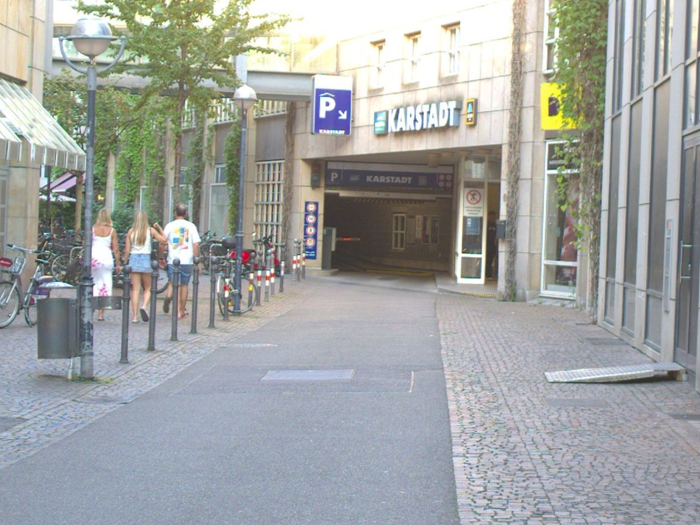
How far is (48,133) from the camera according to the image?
29.9 m

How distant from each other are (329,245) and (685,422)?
38.8 meters

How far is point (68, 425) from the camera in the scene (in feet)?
47.6

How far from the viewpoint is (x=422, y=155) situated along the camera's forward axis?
49.8m

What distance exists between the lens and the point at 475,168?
50.7 metres

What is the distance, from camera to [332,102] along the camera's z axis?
160ft

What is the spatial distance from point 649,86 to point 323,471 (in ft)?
48.2

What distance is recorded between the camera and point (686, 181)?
65.5 feet

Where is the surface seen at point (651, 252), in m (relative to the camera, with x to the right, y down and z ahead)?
(3.63, -0.12, 23.18)

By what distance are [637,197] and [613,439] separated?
12653mm

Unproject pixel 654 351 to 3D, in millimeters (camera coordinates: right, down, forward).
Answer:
(3578, 1037, 22595)

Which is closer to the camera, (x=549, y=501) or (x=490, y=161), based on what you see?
(x=549, y=501)

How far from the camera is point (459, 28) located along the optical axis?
43.6 metres

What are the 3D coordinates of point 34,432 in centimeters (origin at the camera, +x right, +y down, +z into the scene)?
(-231, 124, 1391)

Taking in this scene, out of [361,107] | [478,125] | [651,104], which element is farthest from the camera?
[361,107]

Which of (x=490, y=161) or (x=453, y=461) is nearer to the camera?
(x=453, y=461)

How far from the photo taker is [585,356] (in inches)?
860

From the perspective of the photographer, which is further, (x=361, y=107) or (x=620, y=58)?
(x=361, y=107)

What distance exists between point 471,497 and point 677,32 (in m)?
12.6

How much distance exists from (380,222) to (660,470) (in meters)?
51.7

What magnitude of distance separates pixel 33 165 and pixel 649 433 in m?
22.0

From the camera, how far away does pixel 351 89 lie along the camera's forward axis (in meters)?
48.8

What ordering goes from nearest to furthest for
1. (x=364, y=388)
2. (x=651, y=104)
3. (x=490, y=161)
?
(x=364, y=388), (x=651, y=104), (x=490, y=161)
